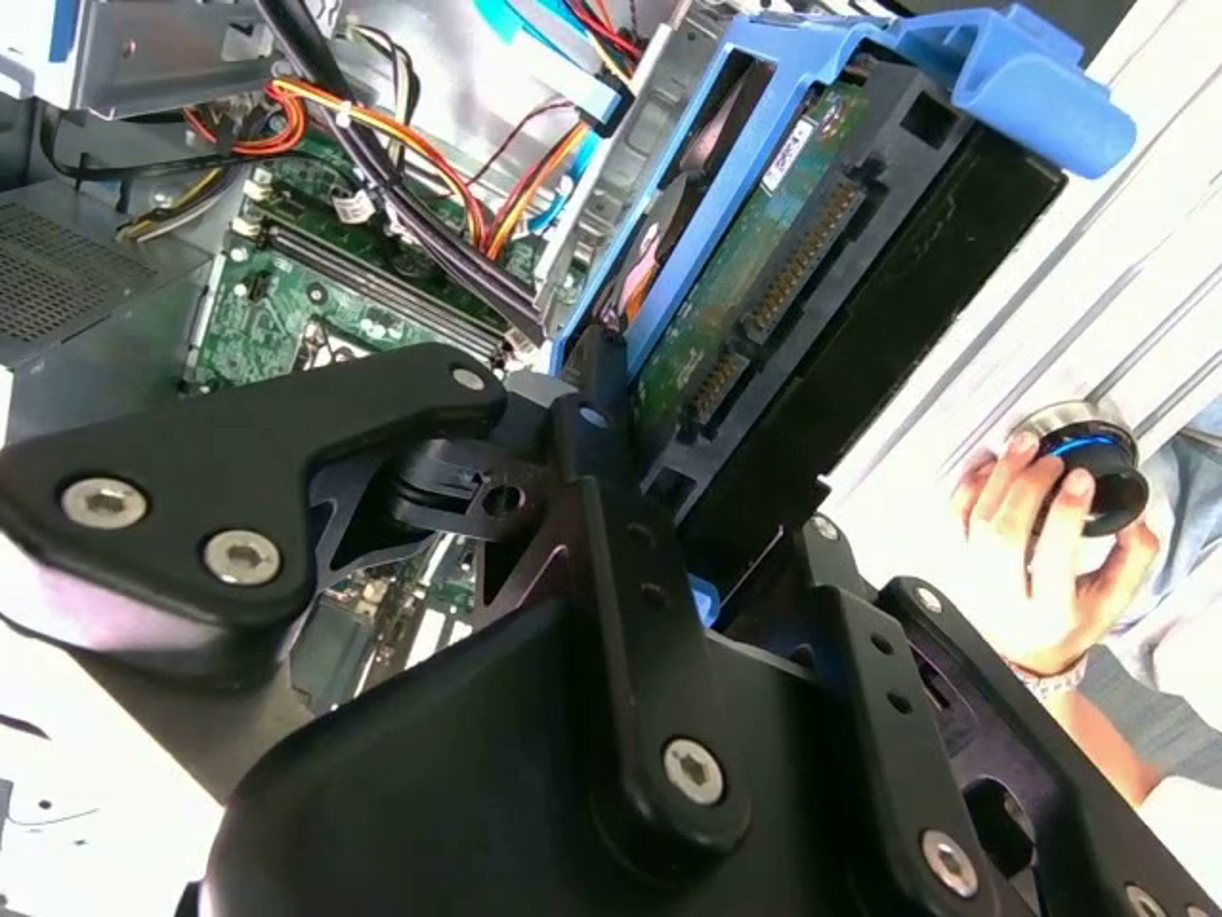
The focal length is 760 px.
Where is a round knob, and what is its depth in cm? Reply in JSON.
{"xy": [1079, 430], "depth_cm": 41.8}
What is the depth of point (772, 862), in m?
0.068
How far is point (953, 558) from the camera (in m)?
0.493
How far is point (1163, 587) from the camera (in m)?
0.719
